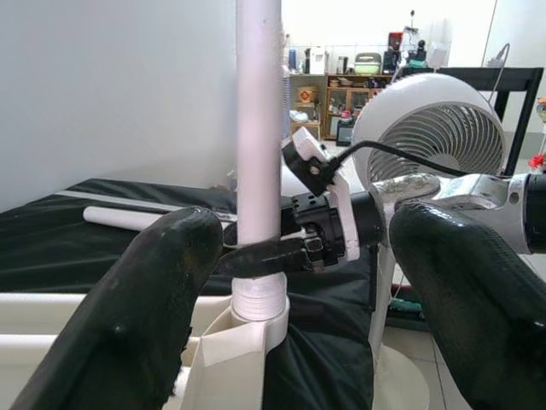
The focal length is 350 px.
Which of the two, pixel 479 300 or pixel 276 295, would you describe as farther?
pixel 276 295

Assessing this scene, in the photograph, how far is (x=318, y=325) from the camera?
1.111ft

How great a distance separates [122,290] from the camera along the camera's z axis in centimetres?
6.1

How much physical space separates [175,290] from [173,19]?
0.973 meters

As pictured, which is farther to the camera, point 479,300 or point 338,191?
point 338,191

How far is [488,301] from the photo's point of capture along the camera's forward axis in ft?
0.207

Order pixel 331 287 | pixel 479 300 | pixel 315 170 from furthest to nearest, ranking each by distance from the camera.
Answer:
pixel 331 287 → pixel 315 170 → pixel 479 300

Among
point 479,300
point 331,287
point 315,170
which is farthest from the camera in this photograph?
point 331,287

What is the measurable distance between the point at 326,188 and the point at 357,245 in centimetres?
5.4

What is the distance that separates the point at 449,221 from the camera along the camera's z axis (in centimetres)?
7.9

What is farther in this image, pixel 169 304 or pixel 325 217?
pixel 325 217

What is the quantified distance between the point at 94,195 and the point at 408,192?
55.2 centimetres

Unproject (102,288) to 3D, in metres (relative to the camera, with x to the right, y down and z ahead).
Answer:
(-0.033, 0.015, 0.062)

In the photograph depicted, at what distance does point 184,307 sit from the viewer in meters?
0.074

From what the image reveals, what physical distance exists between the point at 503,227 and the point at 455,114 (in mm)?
244

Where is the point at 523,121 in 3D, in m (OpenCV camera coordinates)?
(0.501, -0.182, 0.700)

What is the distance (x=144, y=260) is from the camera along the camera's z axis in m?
0.067

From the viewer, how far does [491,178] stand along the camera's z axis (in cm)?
25.5

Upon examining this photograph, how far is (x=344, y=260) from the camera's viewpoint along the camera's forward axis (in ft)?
0.921

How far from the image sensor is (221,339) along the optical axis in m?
0.281

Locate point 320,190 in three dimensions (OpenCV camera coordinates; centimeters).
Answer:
(2.9, -1.3, 26.1)

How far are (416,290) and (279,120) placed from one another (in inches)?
7.83

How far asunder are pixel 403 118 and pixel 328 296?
249 mm
